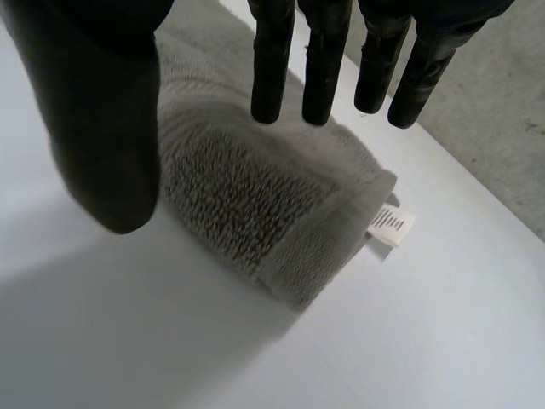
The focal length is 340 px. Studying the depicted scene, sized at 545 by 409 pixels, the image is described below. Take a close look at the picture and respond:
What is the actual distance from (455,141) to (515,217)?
155 mm

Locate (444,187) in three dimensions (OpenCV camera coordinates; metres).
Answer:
(0.249, -0.021, 0.475)

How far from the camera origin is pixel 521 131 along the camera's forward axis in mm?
515

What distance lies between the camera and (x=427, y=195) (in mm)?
434

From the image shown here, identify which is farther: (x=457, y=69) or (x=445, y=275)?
(x=457, y=69)

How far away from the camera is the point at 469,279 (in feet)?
1.196

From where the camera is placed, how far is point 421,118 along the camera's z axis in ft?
1.927

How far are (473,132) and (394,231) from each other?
0.317 metres

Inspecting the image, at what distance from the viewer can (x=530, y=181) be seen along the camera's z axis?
0.525m

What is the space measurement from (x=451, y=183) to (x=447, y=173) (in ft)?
0.077

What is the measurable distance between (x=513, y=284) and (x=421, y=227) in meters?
0.139

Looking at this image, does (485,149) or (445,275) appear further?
(485,149)

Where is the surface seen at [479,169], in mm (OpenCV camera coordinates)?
(353, -55, 559)

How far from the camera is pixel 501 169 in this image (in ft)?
1.780

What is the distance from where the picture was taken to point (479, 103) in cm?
53.7

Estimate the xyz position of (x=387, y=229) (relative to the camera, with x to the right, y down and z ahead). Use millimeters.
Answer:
(124, 29, 354)

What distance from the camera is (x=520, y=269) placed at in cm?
42.9

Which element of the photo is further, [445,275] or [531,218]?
[531,218]

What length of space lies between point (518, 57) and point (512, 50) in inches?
0.53

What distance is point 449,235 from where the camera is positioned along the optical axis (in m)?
0.401

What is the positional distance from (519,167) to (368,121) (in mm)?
268
